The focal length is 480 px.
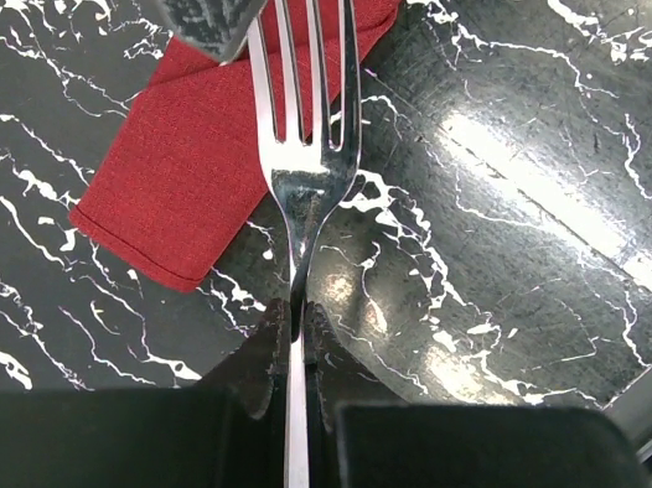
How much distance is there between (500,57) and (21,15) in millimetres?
274

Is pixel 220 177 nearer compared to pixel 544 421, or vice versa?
pixel 544 421

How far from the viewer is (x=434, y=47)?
0.806 feet

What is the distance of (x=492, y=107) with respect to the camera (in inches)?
9.68

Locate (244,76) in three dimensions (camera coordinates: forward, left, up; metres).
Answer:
(0.233, 0.039, 0.081)

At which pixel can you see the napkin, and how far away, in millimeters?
(190, 183), 253 millimeters

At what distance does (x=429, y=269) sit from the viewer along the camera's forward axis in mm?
266

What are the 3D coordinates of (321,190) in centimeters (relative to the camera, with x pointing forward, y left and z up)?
(13.7, 0.1, 1.5)

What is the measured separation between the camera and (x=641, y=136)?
0.237 meters

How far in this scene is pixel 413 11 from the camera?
24.4 cm

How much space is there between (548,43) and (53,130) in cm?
28.1

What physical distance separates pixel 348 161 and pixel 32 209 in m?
0.254

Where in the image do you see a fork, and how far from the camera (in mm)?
[305,152], 139 mm

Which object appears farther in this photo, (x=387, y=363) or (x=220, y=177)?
(x=387, y=363)

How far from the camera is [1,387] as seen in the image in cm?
33.3

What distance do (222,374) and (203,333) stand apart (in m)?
0.220

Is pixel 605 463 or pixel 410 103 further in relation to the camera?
pixel 410 103

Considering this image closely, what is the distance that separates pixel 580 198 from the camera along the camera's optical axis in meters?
0.246

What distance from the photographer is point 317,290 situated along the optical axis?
27.9 cm
